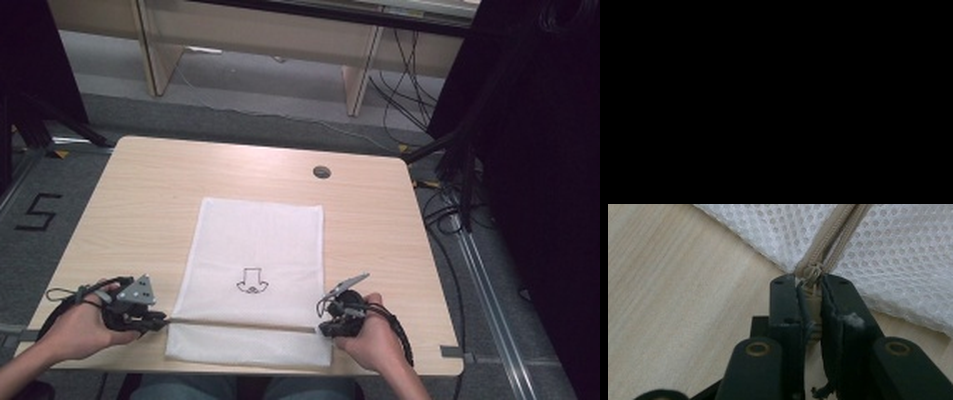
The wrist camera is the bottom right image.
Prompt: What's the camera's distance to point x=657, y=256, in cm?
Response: 14 cm.

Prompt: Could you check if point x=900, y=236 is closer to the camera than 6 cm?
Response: Nope.

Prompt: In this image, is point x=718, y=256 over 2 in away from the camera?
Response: Yep.

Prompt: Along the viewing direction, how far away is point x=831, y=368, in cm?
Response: 9 cm.

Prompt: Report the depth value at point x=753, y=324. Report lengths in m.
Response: 0.09 m.

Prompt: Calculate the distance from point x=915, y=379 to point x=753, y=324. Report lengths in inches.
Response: 2 in.

